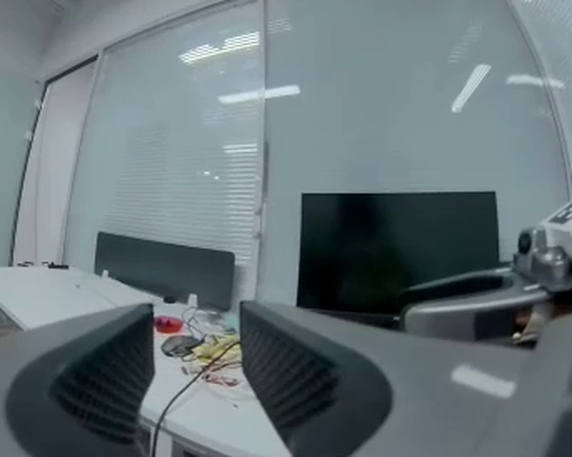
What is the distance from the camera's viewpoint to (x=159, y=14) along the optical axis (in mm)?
1117

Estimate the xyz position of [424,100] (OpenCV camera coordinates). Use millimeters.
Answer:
(555, -451, 890)

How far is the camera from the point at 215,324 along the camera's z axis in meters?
0.797

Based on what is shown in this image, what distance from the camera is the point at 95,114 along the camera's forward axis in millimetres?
1182

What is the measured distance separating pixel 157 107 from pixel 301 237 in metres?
1.013

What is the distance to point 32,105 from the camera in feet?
4.298

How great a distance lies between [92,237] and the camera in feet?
3.673

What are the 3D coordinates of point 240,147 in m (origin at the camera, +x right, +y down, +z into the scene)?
(-0.177, -0.336, 1.001)

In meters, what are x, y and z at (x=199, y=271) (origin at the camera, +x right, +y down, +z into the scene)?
(-0.336, 0.179, 0.968)

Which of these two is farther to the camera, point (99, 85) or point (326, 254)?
point (99, 85)

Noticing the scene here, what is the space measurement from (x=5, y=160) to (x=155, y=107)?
5.385 feet

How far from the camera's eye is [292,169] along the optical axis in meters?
0.966

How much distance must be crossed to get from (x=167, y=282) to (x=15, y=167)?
1.932 m

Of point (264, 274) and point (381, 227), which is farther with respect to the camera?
point (264, 274)

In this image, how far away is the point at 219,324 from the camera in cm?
80.2

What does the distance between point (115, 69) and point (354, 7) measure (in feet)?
4.906

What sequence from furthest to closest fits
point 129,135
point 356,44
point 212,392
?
point 129,135, point 356,44, point 212,392

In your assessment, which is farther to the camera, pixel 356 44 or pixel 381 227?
pixel 356 44

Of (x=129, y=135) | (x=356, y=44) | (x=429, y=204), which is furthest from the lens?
(x=129, y=135)

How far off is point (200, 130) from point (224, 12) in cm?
75.9

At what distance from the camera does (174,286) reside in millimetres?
982

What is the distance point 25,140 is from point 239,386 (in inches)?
99.94

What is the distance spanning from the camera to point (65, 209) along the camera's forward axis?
1.150 m
